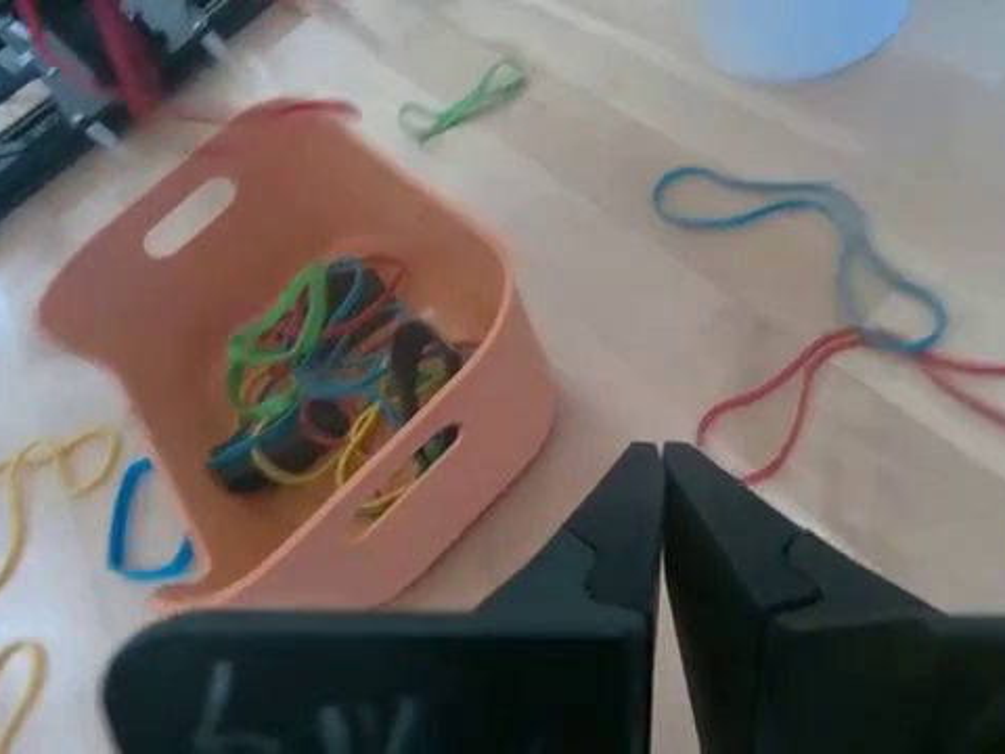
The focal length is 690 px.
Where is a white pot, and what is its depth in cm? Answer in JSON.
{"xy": [775, 40], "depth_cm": 31.1}
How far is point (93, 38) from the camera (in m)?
0.470
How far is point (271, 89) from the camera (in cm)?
47.2
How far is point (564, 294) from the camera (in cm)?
29.8
